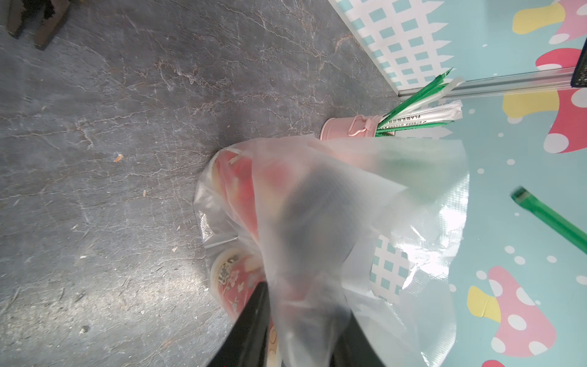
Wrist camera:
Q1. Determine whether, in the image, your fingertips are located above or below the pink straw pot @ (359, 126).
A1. The fingertips appear below the pink straw pot @ (359, 126) in the image.

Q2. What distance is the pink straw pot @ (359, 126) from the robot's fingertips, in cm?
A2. About 31.9 centimetres straight-line.

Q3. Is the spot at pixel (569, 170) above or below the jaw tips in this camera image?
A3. The spot at pixel (569, 170) appears above the jaw tips in the camera image.

